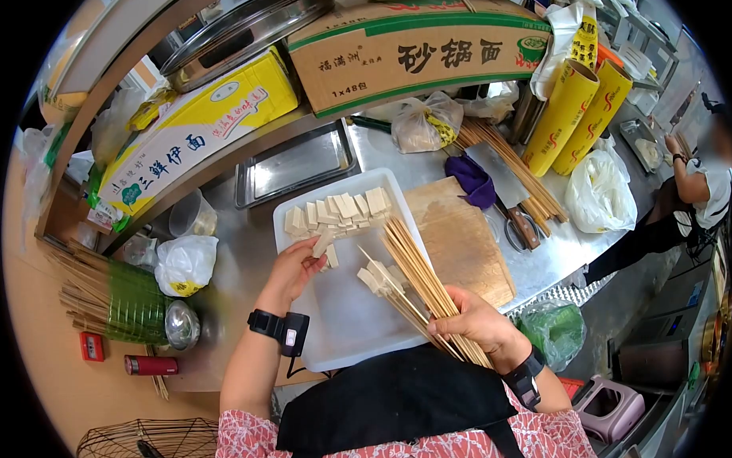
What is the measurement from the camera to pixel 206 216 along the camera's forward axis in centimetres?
70.4

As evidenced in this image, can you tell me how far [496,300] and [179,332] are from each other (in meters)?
0.869

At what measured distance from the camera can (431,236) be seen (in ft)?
1.759

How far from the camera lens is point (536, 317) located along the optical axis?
0.862 m

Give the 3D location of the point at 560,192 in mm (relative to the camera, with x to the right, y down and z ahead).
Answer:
(611, -121, 589)

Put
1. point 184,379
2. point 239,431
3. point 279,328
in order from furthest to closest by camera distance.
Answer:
point 184,379 > point 279,328 > point 239,431

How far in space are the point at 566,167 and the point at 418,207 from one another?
51.8 cm

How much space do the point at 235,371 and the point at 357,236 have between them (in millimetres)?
378

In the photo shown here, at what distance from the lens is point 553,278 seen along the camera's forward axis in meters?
0.485

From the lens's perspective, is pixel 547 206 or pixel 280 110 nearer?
pixel 280 110

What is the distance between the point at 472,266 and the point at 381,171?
0.941ft

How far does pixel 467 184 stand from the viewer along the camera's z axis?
0.553m

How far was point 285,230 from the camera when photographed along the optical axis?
1.622 feet

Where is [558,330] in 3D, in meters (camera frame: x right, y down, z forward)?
(1.022, 0.534, 0.919)

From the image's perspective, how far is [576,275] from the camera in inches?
20.10

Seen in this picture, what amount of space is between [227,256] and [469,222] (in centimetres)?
69.5

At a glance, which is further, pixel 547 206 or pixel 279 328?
pixel 547 206

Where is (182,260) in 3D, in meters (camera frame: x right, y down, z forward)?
(-0.485, 0.078, 0.508)

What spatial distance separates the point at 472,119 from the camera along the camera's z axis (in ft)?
2.205

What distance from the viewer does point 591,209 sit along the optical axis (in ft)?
1.413

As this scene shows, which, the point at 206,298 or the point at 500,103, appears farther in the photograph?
the point at 206,298

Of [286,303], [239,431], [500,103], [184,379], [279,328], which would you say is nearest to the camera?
[239,431]

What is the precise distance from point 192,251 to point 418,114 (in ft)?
2.412
